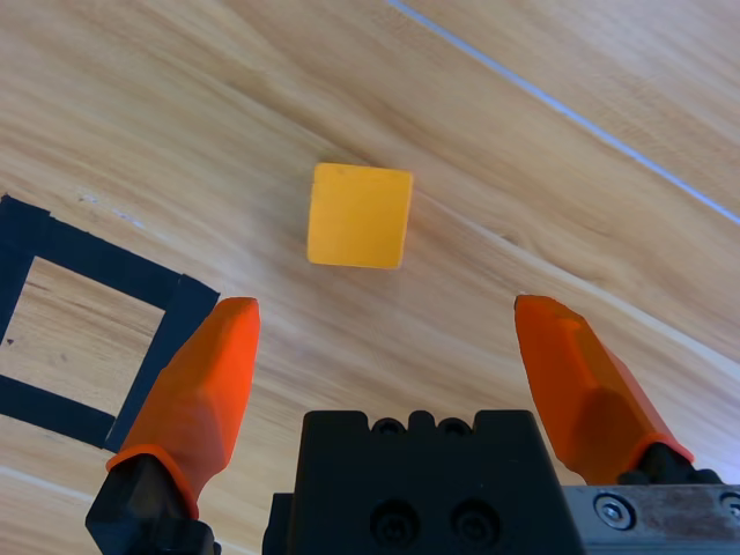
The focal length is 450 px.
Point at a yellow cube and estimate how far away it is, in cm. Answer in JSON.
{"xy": [359, 214], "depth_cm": 17.7}
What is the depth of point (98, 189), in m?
0.203
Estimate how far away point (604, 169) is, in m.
0.224
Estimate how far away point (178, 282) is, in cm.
21.6
